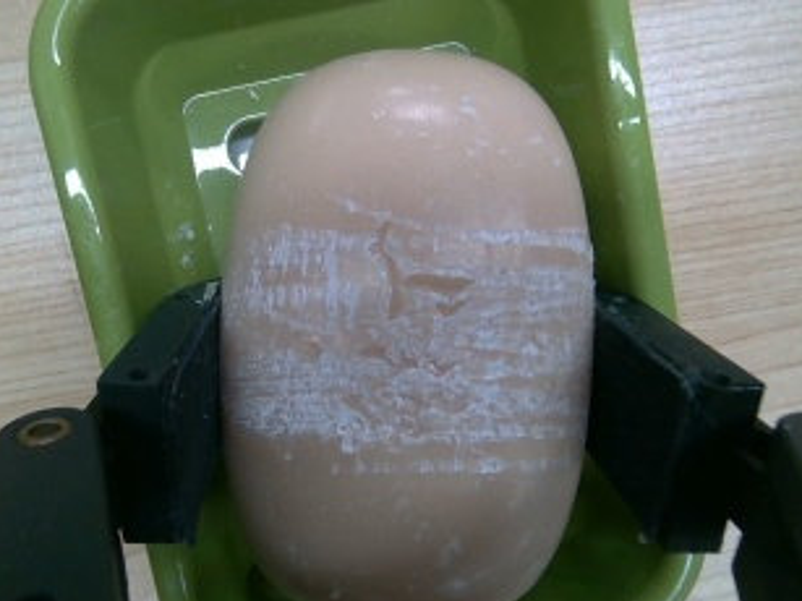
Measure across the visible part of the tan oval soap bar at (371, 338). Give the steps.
Physical span ≈ 5.1 cm
Edge pixels: (223, 338), (589, 338)
Span in the image = 589 - 223 = 366 px
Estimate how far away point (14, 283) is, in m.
0.12
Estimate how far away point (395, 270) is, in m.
0.07
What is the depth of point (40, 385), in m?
0.12
